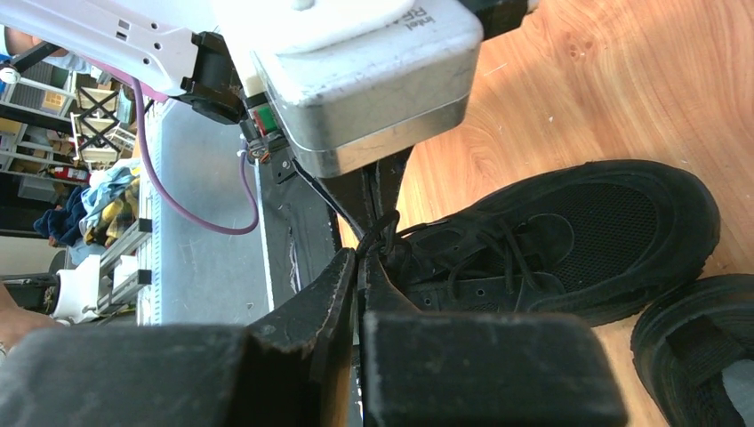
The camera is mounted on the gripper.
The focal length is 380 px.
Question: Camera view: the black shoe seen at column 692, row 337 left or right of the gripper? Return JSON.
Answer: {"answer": "right"}

